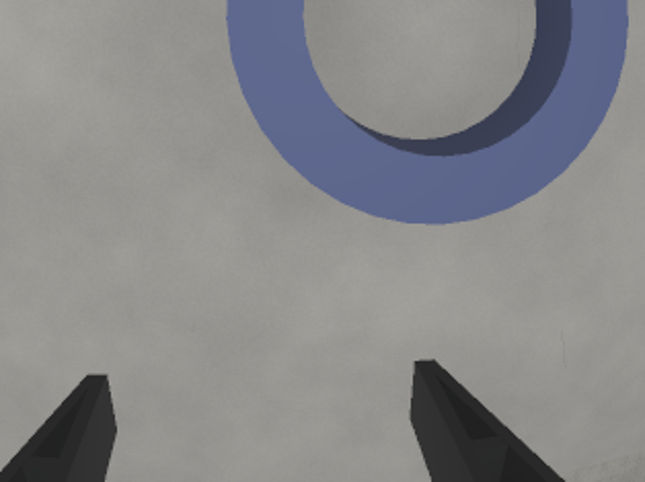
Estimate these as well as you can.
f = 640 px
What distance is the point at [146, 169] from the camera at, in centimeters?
18.7 cm

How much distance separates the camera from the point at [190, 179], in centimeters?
18.9 cm

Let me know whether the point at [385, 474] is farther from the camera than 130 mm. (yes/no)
yes

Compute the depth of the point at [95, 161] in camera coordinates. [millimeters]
184 mm

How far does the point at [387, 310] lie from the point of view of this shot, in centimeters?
21.2 cm

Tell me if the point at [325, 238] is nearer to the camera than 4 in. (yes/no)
no

